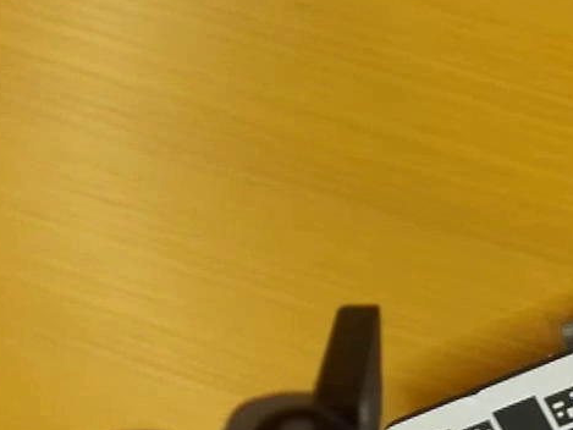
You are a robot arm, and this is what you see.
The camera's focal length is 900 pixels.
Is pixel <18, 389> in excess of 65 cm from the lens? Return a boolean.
false

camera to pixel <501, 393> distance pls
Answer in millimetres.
359 mm

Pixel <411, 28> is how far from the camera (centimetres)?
35 cm

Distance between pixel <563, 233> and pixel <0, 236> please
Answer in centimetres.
26 cm

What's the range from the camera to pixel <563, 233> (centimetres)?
35 cm

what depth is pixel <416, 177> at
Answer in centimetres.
37 cm

